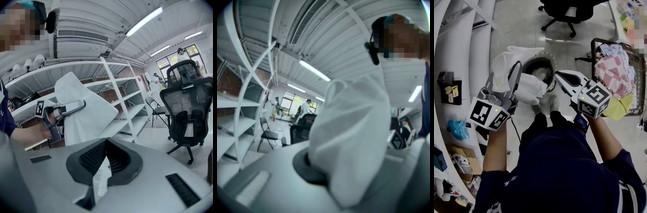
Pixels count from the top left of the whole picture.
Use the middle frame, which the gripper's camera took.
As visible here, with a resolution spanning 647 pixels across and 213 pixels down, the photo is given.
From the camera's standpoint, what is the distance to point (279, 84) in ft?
13.941

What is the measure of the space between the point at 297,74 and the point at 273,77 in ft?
4.917

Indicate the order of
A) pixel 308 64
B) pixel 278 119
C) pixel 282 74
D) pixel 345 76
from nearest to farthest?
pixel 308 64
pixel 345 76
pixel 282 74
pixel 278 119

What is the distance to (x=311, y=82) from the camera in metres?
3.493

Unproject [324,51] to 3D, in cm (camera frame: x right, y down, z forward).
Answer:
(-0.3, -155.8, 145.1)

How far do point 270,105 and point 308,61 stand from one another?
3.498 m

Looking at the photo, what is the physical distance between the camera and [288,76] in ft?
10.396

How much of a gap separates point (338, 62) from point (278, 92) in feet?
15.375

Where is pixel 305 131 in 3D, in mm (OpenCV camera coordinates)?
(-205, 290, 684)

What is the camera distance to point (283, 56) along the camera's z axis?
1.762 m

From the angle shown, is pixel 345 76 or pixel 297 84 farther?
pixel 297 84

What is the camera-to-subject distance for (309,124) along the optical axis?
28.08 inches

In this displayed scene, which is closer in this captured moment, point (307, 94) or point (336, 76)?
point (336, 76)

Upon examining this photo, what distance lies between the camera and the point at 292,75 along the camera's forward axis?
10.071ft

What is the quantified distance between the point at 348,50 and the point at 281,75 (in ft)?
11.231

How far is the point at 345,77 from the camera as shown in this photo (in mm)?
2331

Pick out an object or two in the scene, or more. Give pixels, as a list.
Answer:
- cloth [353,133]

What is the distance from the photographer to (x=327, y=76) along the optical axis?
2.020 metres
